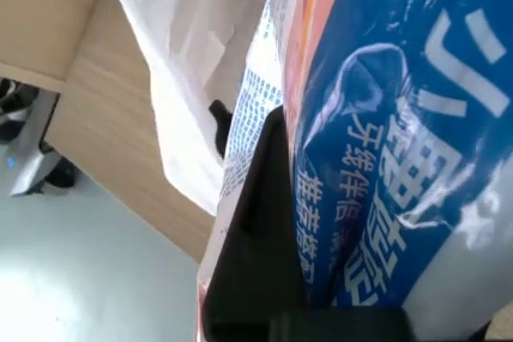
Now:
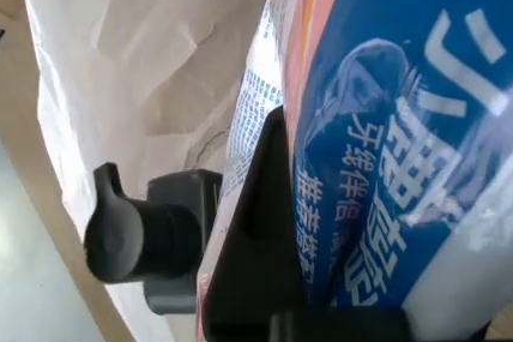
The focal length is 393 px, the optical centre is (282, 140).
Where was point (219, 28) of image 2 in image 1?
[239, 29]
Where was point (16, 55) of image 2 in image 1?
[81, 104]
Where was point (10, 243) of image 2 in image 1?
[77, 306]
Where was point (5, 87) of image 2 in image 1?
[80, 129]
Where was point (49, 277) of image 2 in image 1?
[122, 326]
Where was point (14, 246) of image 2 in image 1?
[82, 308]
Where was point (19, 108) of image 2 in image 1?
[97, 140]
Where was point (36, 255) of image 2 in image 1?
[104, 310]
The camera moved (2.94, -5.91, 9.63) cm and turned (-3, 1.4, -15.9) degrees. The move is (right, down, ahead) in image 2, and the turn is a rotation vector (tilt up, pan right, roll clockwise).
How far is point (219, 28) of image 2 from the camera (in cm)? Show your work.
Same point in image 1: (239, 29)
Lens distortion: small
Without the rotation = (239, 29) rotated by (3, -1.4, 15.9) degrees = (264, -3)
Disparity in x = 264 − 219 = 45 px
Pixels from centre = 264 − 282 = -18 px
Depth = (focal length × move right − pixels from centre × move ahead) ÷ disparity = (393 × 2.94 − (-18) × 9.63) ÷ 45 = (1155.42 − (-173.34)) ÷ 45 = 1328.76 ÷ 45 = 29.5 cm
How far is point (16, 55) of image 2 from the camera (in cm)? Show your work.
Same point in image 1: (81, 104)
Lens distortion: small
Without the rotation = (81, 104) rotated by (3, -1.4, 15.9) degrees = (88, 26)
Disparity in x = 88 − 16 = 72 px
Pixels from centre = 88 − 282 = -194 px
Depth = (focal length × move right − pixels from centre × move ahead) ÷ disparity = (393 × 2.94 − (-194) × 9.63) ÷ 72 = (1155.42 − (-1868.22)) ÷ 72 = 3023.64 ÷ 72 = 42.0 cm
